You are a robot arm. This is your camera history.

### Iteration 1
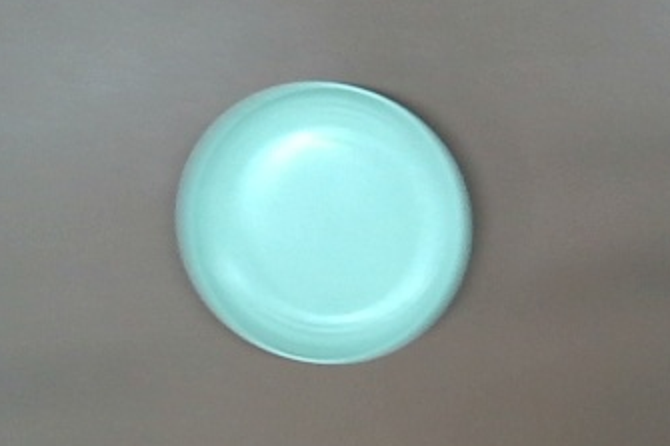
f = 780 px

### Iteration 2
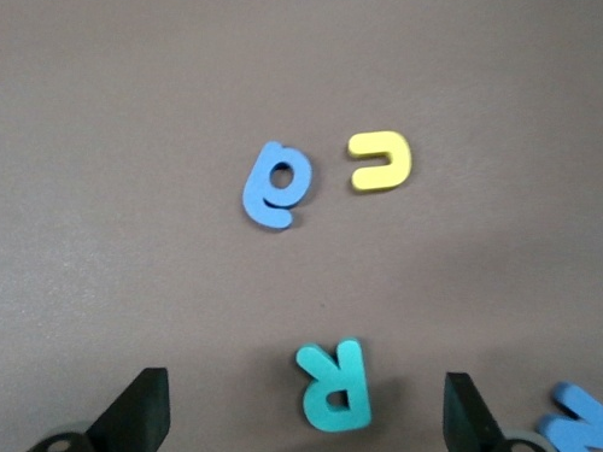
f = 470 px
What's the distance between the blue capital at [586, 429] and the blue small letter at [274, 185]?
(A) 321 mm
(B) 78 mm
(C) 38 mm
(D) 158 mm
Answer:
D
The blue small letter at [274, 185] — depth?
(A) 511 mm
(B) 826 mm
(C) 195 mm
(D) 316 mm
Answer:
C
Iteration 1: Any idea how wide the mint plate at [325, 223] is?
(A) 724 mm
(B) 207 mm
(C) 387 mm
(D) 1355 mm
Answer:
B
